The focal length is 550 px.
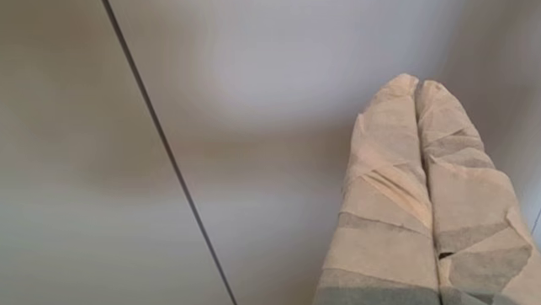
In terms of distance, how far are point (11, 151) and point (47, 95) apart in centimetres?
7.6

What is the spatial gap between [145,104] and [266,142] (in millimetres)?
123

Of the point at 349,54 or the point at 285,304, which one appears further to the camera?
the point at 285,304

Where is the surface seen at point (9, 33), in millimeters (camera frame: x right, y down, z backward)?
(-181, -85, -419)

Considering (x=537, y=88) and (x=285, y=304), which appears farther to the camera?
(x=285, y=304)

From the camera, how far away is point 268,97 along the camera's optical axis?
502mm

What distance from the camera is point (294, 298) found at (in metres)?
0.86

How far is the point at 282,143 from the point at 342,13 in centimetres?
16.3

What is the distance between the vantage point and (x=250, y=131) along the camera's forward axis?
536 mm

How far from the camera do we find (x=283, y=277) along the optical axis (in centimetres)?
79.5

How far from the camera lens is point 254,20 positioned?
43.4 cm

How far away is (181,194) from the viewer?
0.60 meters

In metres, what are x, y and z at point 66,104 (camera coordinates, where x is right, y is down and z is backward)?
(-0.163, -0.040, -0.479)

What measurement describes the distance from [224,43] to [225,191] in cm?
20.6

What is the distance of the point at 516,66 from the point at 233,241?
0.39m

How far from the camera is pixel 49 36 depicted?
425 mm

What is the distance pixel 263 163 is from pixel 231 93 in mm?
109

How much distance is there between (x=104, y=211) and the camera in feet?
1.99

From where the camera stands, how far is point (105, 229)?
0.63 metres

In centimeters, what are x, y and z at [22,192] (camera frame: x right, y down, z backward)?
(-22.8, 3.6, -56.2)
